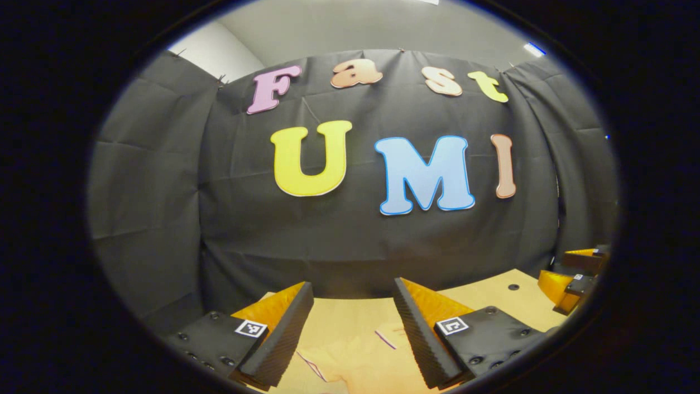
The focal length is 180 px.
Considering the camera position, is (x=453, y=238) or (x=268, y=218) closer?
(x=453, y=238)

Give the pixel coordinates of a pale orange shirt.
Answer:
[358,354]

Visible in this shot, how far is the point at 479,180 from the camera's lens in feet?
2.151

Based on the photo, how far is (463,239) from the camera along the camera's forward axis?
62.7 centimetres

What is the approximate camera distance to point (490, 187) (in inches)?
25.07

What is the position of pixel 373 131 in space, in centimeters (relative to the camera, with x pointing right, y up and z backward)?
(10.9, 35.2, -79.4)

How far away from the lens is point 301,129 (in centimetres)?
84.3

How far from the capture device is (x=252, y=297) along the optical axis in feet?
2.351

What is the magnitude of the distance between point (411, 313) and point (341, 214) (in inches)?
26.09

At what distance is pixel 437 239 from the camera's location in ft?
2.100

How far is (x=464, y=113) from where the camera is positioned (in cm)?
73.5

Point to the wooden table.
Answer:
[497, 298]

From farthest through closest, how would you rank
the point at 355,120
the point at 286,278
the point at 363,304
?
the point at 355,120 > the point at 286,278 > the point at 363,304

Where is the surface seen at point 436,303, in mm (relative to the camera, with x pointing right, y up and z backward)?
(59, -82, -90)

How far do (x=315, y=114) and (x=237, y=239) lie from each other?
855mm

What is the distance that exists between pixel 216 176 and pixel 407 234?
42.49 inches

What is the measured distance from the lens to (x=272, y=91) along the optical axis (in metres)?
0.963

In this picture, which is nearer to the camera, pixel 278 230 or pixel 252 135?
pixel 278 230

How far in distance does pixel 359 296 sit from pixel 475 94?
57.35 inches
